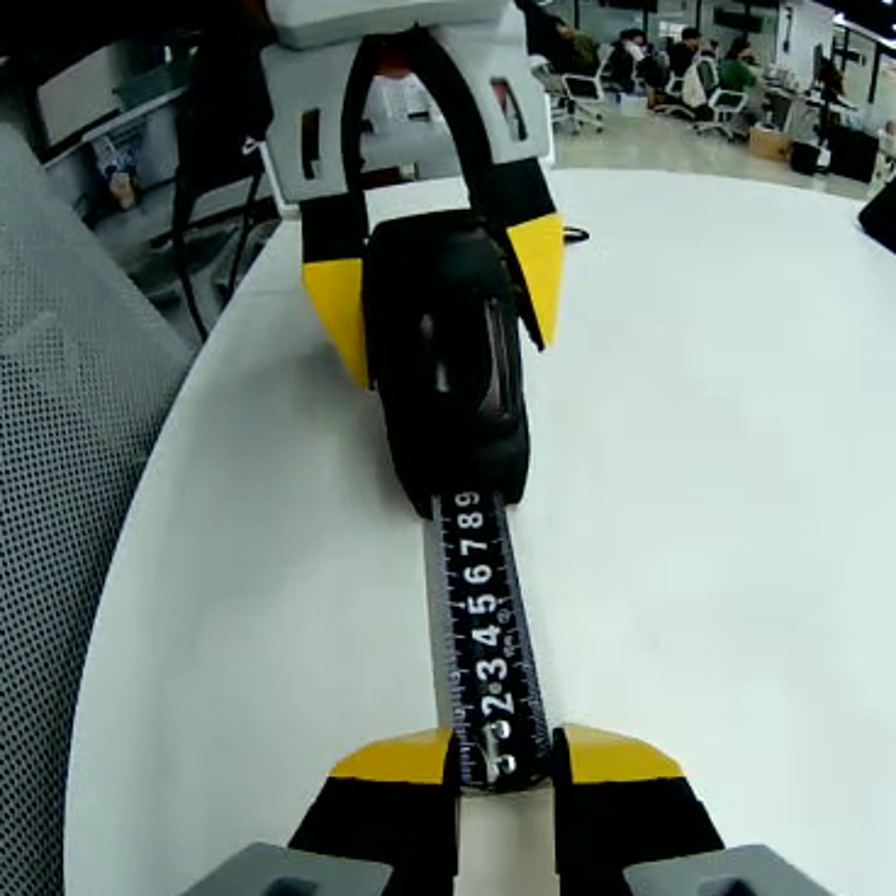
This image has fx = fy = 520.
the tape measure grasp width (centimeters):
2
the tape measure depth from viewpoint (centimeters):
13
